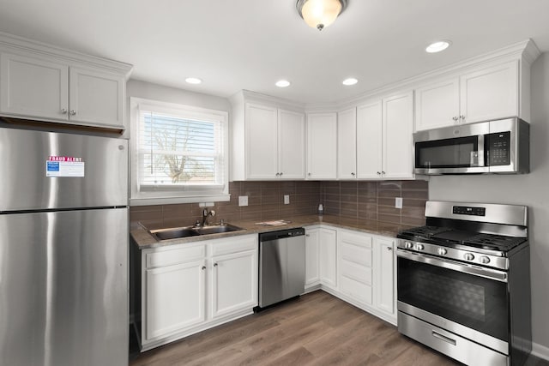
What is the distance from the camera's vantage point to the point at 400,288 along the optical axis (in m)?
2.42

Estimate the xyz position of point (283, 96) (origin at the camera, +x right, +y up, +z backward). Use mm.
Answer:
(108, 1040, -3203)

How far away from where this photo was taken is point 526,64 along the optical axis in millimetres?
2078

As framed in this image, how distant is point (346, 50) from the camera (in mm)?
2068

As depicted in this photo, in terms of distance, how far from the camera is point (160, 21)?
169cm

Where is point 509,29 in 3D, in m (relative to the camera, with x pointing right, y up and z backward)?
(1.57, 1.02, -1.78)

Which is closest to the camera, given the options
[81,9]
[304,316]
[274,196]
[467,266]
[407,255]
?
[81,9]

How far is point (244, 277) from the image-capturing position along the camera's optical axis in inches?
107

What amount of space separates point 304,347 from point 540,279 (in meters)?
1.98

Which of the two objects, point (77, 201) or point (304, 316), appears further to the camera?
point (304, 316)

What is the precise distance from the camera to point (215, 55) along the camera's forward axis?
84.2 inches

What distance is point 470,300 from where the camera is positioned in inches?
77.9

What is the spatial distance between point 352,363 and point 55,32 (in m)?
3.20

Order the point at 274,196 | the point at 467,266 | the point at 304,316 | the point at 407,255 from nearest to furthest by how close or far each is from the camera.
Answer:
1. the point at 467,266
2. the point at 407,255
3. the point at 304,316
4. the point at 274,196

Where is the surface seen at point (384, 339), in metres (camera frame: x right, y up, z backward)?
(0.98, -1.39, -2.38)

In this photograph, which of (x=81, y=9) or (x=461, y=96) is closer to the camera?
(x=81, y=9)

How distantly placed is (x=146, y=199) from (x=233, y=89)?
1.49 metres

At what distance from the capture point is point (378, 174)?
2.96 m

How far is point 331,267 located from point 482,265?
1580 mm

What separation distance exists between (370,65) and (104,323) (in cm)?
292

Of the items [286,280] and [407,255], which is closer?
[407,255]

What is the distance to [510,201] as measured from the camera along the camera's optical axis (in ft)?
7.42

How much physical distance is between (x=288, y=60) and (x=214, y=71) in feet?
2.30
